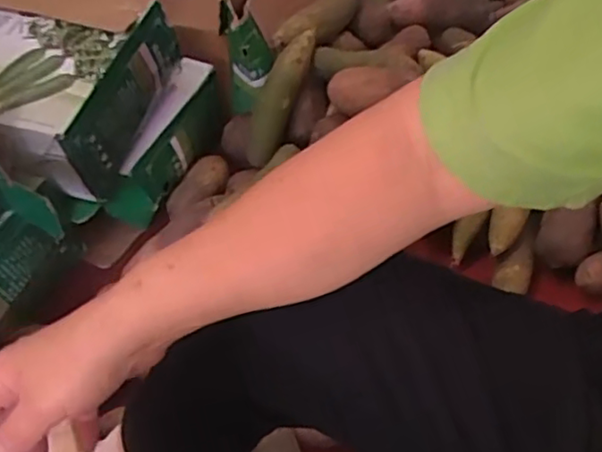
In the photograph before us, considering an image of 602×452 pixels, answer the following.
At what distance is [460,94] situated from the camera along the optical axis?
0.313m

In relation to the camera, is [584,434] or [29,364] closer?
[29,364]

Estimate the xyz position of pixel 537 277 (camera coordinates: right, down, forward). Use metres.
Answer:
(0.331, 0.072, 0.867)

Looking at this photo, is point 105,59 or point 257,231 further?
point 105,59

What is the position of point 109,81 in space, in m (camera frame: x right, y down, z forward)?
(-0.245, -0.185, 0.837)

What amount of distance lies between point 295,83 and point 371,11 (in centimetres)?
26.2

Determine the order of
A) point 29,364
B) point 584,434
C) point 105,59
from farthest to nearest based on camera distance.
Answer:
point 105,59 → point 584,434 → point 29,364

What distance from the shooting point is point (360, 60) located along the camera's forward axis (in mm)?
1048

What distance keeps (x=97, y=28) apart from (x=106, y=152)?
0.546ft

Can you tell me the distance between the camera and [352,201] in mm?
344

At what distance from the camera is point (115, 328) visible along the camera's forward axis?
0.336 m

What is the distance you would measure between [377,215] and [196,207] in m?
0.625

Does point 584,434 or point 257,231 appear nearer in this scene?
point 257,231

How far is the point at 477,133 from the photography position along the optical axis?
11.99 inches

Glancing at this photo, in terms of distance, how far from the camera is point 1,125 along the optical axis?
800 mm

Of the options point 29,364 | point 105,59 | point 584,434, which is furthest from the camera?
point 105,59

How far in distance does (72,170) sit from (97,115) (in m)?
0.077

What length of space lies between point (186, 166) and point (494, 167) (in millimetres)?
773

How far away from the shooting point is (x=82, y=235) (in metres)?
0.910

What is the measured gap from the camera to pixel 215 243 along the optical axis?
345mm

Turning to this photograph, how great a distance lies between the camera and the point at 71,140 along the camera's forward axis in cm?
79.0

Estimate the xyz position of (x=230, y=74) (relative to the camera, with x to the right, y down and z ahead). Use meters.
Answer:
(-0.118, -0.253, 1.090)

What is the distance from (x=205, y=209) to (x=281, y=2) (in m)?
0.452
